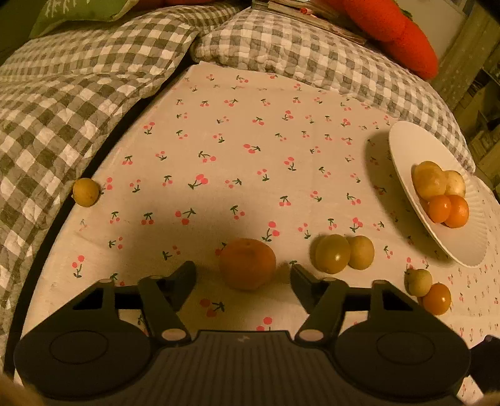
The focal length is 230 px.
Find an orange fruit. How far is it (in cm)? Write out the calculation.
Pixel: (247, 264)
Edge pixels: (218, 264), (276, 264)
Size in the image = 276 − 218 = 58 px
Physical size ≈ 3.8 cm
Depth = focal length × physical size / size in the image = 230 × 3.8 / 58 = 15.1 cm
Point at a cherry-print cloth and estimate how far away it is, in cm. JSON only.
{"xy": [250, 141], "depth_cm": 23.7}
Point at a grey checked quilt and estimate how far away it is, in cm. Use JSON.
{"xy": [78, 94], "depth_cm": 17.1}
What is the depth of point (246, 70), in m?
0.299
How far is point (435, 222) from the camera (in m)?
0.206
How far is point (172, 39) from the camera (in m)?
0.233
